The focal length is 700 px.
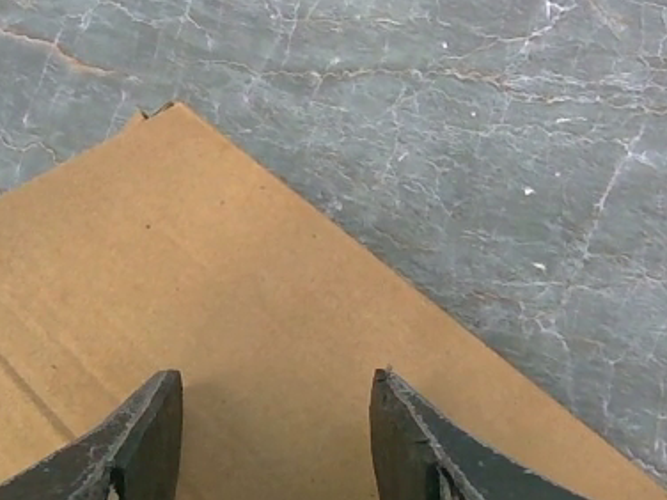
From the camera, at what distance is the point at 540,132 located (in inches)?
9.63

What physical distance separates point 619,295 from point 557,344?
0.082 ft

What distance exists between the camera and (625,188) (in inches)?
9.24

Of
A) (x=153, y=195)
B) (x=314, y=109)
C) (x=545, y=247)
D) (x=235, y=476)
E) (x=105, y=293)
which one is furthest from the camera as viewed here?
(x=314, y=109)

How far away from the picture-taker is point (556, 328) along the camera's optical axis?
0.738ft

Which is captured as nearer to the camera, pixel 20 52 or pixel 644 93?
pixel 644 93

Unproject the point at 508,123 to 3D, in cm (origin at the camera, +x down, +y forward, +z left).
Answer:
(-4.3, 24.7, -6.0)

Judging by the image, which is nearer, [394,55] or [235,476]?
[235,476]

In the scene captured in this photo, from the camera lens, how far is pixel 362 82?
261 mm

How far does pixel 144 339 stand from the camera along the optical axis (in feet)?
0.517

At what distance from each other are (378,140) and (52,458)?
18.2 centimetres

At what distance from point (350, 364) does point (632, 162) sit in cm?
13.0

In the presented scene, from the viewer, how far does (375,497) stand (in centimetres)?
14.7

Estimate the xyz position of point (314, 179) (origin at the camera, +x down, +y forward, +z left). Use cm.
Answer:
(-2.5, 25.3, 0.7)

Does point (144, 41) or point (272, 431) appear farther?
point (144, 41)

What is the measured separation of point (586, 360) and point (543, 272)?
3.1cm

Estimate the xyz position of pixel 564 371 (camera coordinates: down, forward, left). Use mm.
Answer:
(38, 221, -73)

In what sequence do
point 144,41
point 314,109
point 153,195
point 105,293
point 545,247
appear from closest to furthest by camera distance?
point 105,293 < point 153,195 < point 545,247 < point 314,109 < point 144,41

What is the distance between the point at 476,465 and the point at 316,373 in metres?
0.073

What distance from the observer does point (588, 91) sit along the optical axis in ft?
0.807

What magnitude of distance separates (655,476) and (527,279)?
7.0 centimetres

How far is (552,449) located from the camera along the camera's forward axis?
0.167m

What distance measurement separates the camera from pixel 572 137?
0.795 feet
